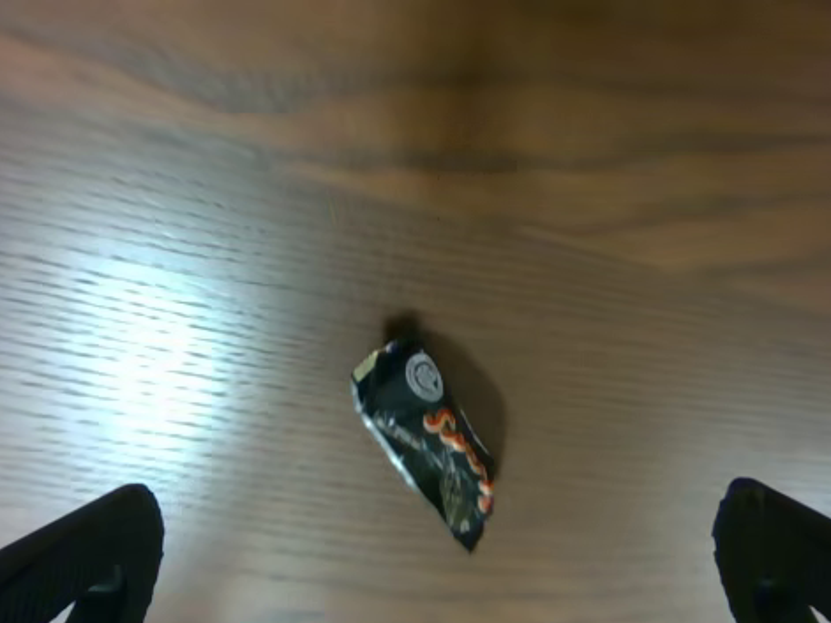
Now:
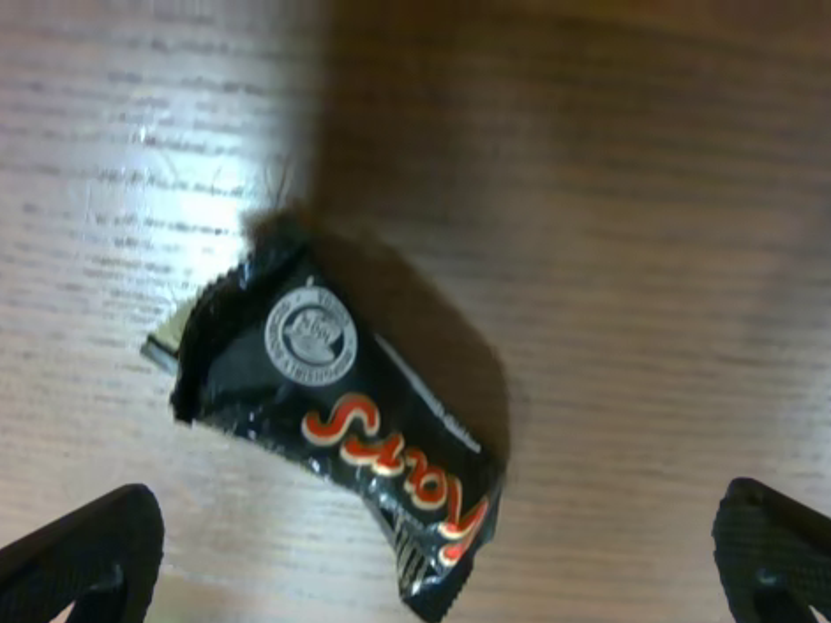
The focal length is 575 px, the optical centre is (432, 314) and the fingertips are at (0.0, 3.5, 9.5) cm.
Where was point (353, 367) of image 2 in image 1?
[443, 395]
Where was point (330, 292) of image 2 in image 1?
[429, 357]
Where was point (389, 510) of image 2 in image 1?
[451, 474]
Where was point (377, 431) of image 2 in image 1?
[454, 427]
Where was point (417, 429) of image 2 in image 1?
[465, 434]
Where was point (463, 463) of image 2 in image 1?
[483, 458]
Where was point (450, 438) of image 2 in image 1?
[476, 444]
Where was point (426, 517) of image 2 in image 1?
[474, 477]
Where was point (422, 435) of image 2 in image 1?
[467, 437]
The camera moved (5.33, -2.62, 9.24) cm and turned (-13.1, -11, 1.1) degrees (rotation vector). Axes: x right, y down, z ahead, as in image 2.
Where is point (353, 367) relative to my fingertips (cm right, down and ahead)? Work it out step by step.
Match in image 1: (443, 395)
Lens distortion: small
Corrected for the turn = (443, 395) rotated by (13.1, 11, -1.1) degrees = (556, 261)
Parallax in x = 556 − 353 = 203 px
Pixels from centre = 556 − 432 = 124 px
Depth = (focal length × move right − pixels from centre × move ahead) ÷ parallax = (575 × 5.33 − 124 × 9.24) ÷ 203 = (3064.75 − 1145.76) ÷ 203 = 1918.99 ÷ 203 = 9.5 cm
Right of the camera = (x − centre x) × depth ÷ focal length = (353 − 432) × 9.5 ÷ 575 = -1.3 cm
Down from the camera = (y − centre y) × depth ÷ focal length = (367 − 314) × 9.5 ÷ 575 = 0.9 cm
From the fingertips = (right, down, depth) − fingertips = (-1.3, 0.9, 9.5) − (0.0, 3.5, 9.5) = (-1.3, -2.6, 0.0) cm
If I closed now, would that point be between the fingertips? no
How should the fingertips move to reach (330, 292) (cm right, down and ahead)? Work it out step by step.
Match in image 1: (429, 357)
Lens distortion: small
Corrected for the turn = (429, 357) rotated by (13.1, 11, -1.1) degrees = (541, 223)
Parallax in x = 541 − 330 = 211 px
Pixels from centre = 541 − 432 = 109 px
Depth = (focal length × move right − pixels from centre × move ahead) ÷ parallax = (575 × 5.33 − 109 × 9.24) ÷ 211 = (3064.75 − 1007.16) ÷ 211 = 2057.59 ÷ 211 = 9.8 cm
Right of the camera = (x − centre x) × depth ÷ focal length = (330 − 432) × 9.8 ÷ 575 = -1.7 cm
Down from the camera = (y − centre y) × depth ÷ focal length = (292 − 314) × 9.8 ÷ 575 = -0.4 cm
From the fingertips = (right, down, depth) − fingertips = (-1.7, -0.4, 9.8) − (0.0, 3.5, 9.5) = (-1.7, -3.9, 0.3) cm
If I closed now, would that point be between the fingertips? no
